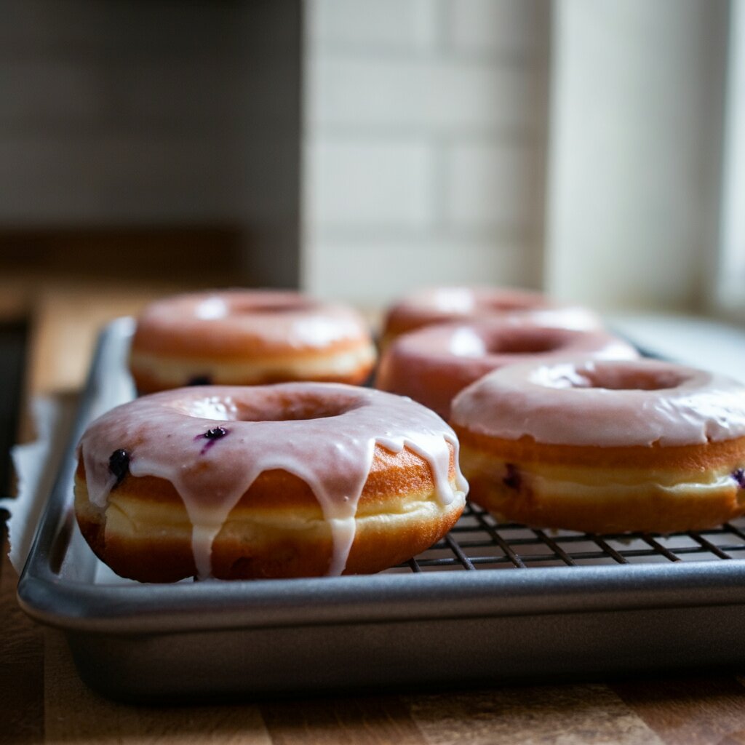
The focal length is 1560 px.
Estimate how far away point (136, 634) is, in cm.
30.9
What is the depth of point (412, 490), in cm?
36.5
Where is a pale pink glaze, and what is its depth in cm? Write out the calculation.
Pixel: (264, 448)
Edges: (82, 452), (457, 445)
Size in the image = √((457 - 82)² + (452 - 445)²) = 375 px
Physical size ≈ 8.8 cm
Distance from the camera = focal length × physical size / size in the image = 1560 × 8.8 / 375 = 36.6 cm
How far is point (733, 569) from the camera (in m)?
0.33
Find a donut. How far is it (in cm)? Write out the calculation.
Pixel: (265, 481)
Edges: (74, 490), (459, 475)
Size in the image = √((459 - 74)² + (490 - 475)²) = 385 px
Physical size ≈ 8.8 cm
Distance from the camera = focal length × physical size / size in the image = 1560 × 8.8 / 385 = 35.7 cm
